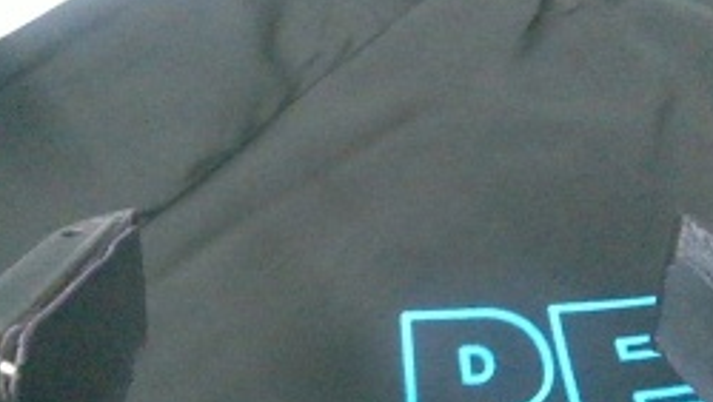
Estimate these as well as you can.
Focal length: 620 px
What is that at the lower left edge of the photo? a dark gripper jaw
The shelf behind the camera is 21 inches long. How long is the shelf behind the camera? The shelf behind the camera is 21 inches long.
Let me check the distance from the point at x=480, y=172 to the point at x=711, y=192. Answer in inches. 2.2 inches
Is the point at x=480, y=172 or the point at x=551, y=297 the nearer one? the point at x=551, y=297
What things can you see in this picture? I can see dark fabric with bright blue outlined lettering, and a dark gripper jaw at each side.
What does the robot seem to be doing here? It seems to be handling a dark piece of fabric, perhaps a garment, though the exact task isn't clear.
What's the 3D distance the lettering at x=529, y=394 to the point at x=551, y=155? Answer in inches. 2.6 inches
